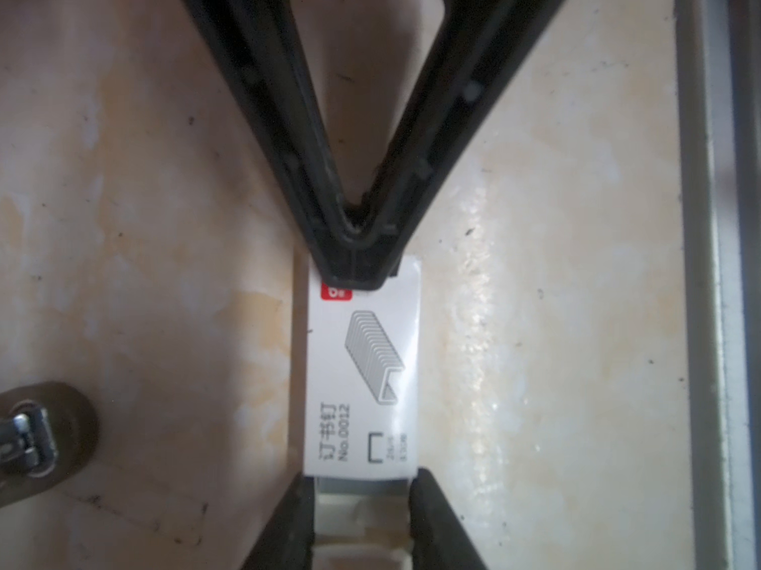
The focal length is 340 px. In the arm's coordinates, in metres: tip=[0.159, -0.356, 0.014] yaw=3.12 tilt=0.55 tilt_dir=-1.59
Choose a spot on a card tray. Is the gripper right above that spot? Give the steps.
Card tray: at (358, 525)
Spot straight below the gripper: (359, 493)
Offset right in the image ≈ -0.001 m
Offset up in the image ≈ -0.005 m
Image right, in the arm's axes = (cos(yaw), sin(yaw)) = (cos(3.12), sin(3.12)) = (-1.000, 0.022)
Image up, in the arm's axes = (-sin(yaw), cos(yaw)) = (-0.022, -1.000)
Move = offset right × image right + offset up × image up = -0.001 × (-1.000, 0.022) + (-0.005) × (-0.022, -1.000) = (0.001, 0.005) m
Goal = tip + move = (0.159, -0.356) + (0.001, 0.005) = (0.160, -0.351) m
Length of the move = √(0.001² + 0.005²) = 0.005 m
Lined up (within 0.02 m)? 0.005 < 0.02, so yes
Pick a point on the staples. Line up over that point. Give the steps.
Staples: at (363, 485)
Spot straight below the gripper: (359, 493)
Offset right in the image ≈ 0.001 m
Offset up in the image ≈ 0.004 m
Image right, in the arm's axes = (cos(yaw), sin(yaw)) = (cos(3.12), sin(3.12)) = (-1.000, 0.022)
Image up, in the arm's axes = (-sin(yaw), cos(yaw)) = (-0.022, -1.000)
Move = offset right × image right + offset up × image up = 0.001 × (-1.000, 0.022) + 0.004 × (-0.022, -1.000) = (-0.001, -0.004) m
Goal = tip + move = (0.159, -0.356) + (-0.001, -0.004) = (0.158, -0.360) m
Length of the move = √((-0.001)² + (-0.004)²) = 0.004 m
Already lined up (within 0.02 m)? 0.004 < 0.02, so yes
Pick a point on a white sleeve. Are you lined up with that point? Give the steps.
White sleeve: at (363, 374)
Spot straight below the gripper: (359, 493)
Offset right in the image ≈ 0.001 m
Offset up in the image ≈ 0.032 m
Image right, in the arm's axes = (cos(yaw), sin(yaw)) = (cos(3.12), sin(3.12)) = (-1.000, 0.022)
Image up, in the arm's axes = (-sin(yaw), cos(yaw)) = (-0.022, -1.000)
Move = offset right × image right + offset up × image up = 0.001 × (-1.000, 0.022) + 0.032 × (-0.022, -1.000) = (-0.002, -0.032) m
Goal = tip + move = (0.159, -0.356) + (-0.002, -0.032) = (0.157, -0.388) m
Length of the move = √((-0.002)² + (-0.032)²) = 0.032 m
Lined up (within 0.02 m)? 0.032 ≥ 0.02, so no
